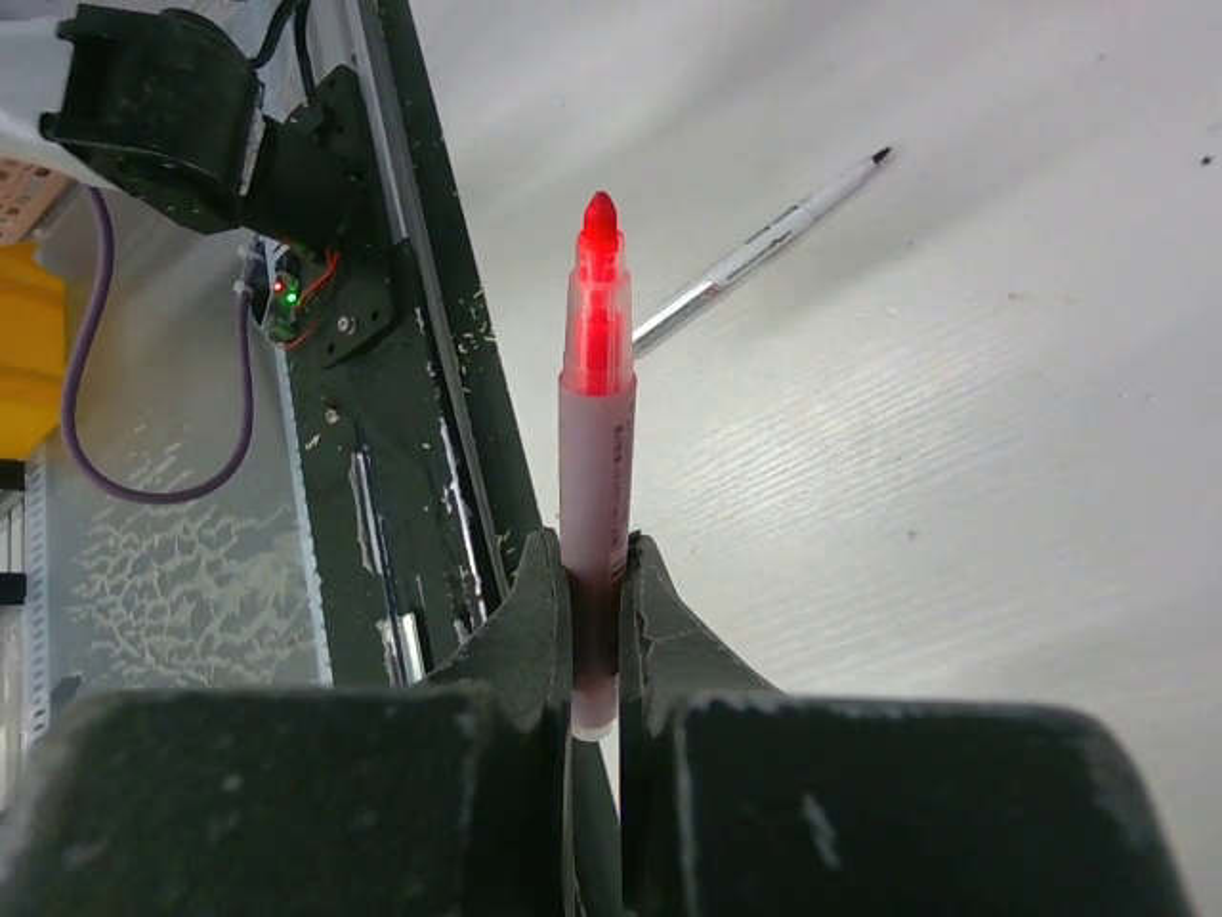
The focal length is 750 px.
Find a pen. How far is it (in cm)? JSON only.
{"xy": [596, 377], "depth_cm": 9.7}
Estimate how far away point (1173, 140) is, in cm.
23.2
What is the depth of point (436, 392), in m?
0.40
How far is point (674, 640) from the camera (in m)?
0.09
